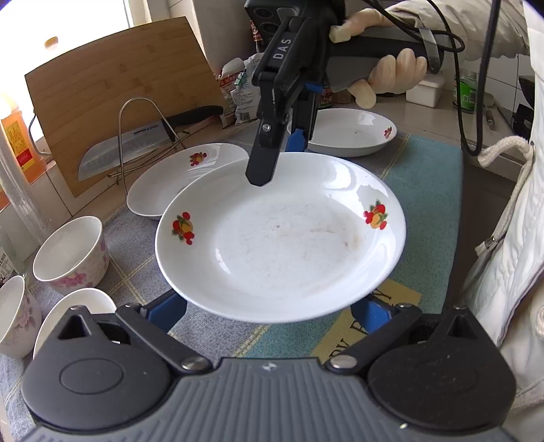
Please compare the cutting board at [116, 85] and the white plate at [282, 238] and say which is nearer to the camera.
=> The white plate
distance camera the surface at [317, 15]
=> About 14.3 cm
Looking at this photo, what's the depth of the surface at [327, 342]?
=> About 17.2 cm
Looking at this photo, is the surface at [129, 350] farther from the camera than the surface at [349, 32]?
=> No
I need the actual distance from the white plate at [282, 238] to the cutting board at [116, 85], not the on-screen one.
=> About 40.3 cm
Tell me the distance between the camera and the surface at [164, 135].
=> About 40.3 cm
